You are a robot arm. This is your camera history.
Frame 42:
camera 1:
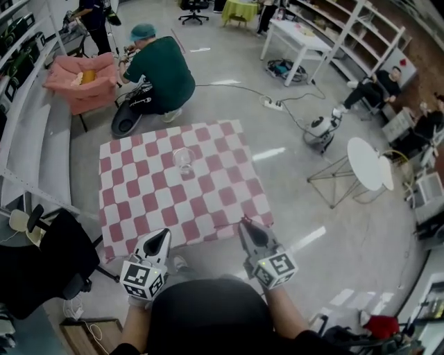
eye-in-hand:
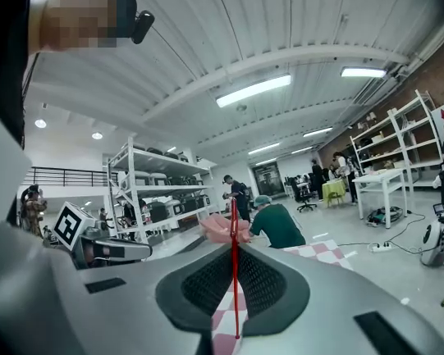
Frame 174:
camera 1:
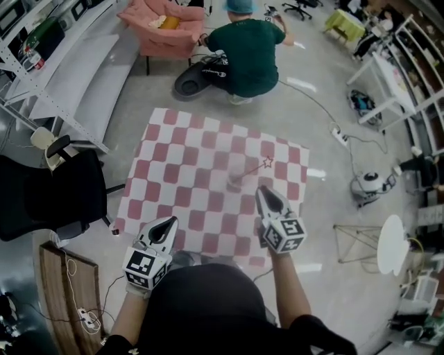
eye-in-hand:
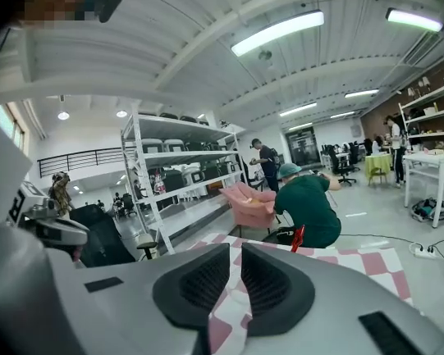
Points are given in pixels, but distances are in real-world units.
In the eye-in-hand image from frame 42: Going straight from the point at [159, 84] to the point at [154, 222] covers 2.0 m.
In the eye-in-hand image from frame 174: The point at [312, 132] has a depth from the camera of 4.5 m.
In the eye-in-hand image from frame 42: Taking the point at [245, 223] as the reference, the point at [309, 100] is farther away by 0.3 m.
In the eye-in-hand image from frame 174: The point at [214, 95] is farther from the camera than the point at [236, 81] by 0.4 m.
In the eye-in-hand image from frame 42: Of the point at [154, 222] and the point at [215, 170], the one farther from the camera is the point at [215, 170].
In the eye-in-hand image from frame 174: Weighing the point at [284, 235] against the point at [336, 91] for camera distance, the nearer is the point at [284, 235].
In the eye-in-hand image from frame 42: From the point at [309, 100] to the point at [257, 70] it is 1.9 m.
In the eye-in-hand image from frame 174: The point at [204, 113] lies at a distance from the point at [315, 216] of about 3.3 m.
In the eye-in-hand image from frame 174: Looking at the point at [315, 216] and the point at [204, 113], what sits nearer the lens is the point at [315, 216].
